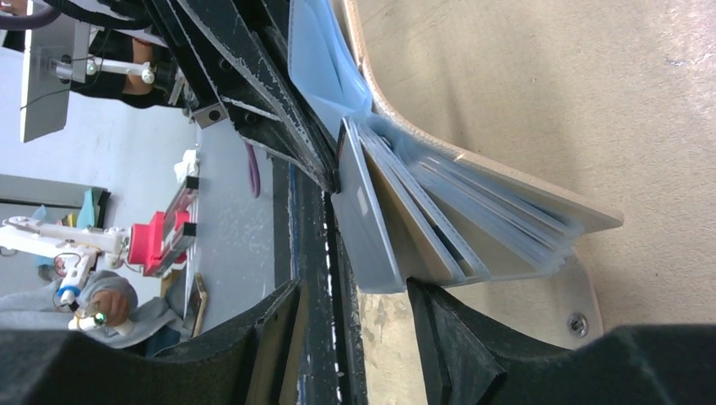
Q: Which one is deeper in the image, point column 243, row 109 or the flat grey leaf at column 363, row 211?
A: point column 243, row 109
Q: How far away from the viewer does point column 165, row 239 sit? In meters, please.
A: around 0.970 meters
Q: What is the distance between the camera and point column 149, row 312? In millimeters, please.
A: around 1066 millimeters
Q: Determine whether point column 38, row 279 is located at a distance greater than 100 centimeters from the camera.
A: yes
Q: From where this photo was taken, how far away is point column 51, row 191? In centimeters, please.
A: around 243.5 centimeters
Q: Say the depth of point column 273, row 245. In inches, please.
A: around 17.2 inches
